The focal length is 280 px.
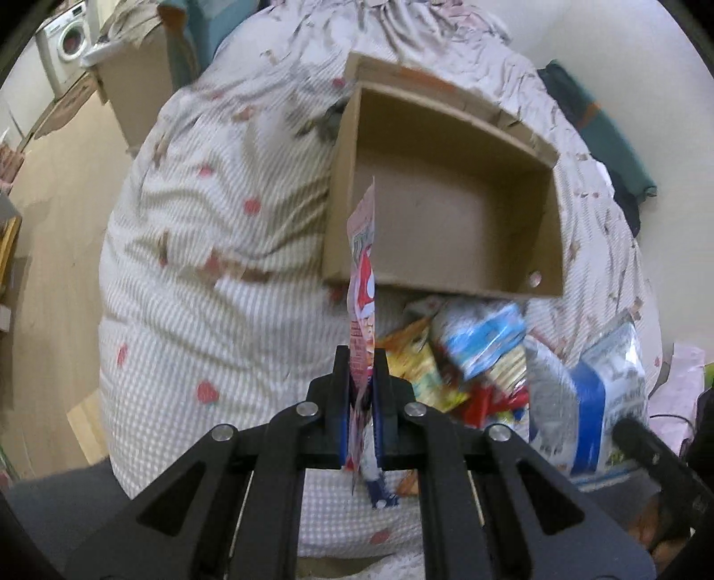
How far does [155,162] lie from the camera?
0.286m

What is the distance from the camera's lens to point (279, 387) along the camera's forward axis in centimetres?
23.4

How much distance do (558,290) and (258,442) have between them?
1.173 ft

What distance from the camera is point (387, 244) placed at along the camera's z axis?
313 millimetres

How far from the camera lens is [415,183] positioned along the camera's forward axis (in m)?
0.331

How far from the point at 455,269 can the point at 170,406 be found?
352 mm

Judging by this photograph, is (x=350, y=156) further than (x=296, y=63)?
No

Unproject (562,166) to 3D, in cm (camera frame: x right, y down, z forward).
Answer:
(52.2, -30.8, 51.2)

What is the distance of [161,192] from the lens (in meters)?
0.270

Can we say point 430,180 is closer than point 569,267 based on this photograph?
Yes

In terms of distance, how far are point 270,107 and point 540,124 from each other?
2.420 feet

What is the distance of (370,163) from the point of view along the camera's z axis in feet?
1.036

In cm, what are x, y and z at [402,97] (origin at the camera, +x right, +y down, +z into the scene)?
(4.2, -18.2, 21.9)

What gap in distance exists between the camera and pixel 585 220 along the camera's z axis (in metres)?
0.467

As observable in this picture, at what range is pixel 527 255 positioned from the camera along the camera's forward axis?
1.103 ft

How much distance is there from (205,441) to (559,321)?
472 mm

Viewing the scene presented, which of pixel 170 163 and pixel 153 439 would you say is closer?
pixel 153 439
